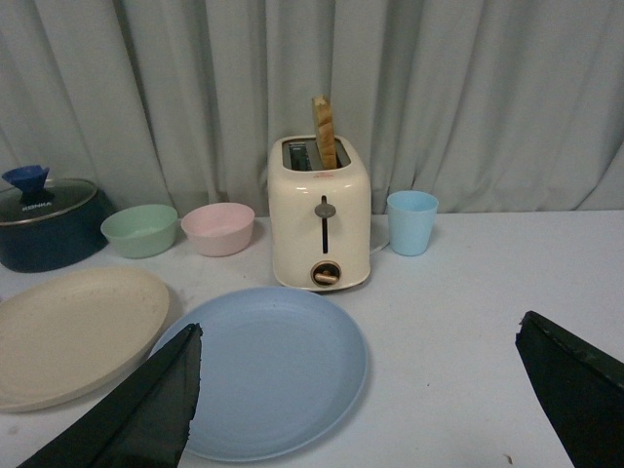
From where the picture was taken, the spot at pixel (384, 218) is about 71 cm away.
Of the two, the spot at pixel (63, 249) and the spot at pixel (489, 193), the farther is the spot at pixel (489, 193).
The spot at pixel (353, 361) is at a depth of 41 cm.
Along the camera's viewing axis, the spot at pixel (555, 363) is 9 cm out.
The 3D distance between the spot at pixel (384, 218) and the spot at pixel (63, 249) comes to 53 cm.
The spot at pixel (434, 250) sits 62 cm from the camera.
From the lens, the spot at pixel (517, 90) is about 59 cm away.
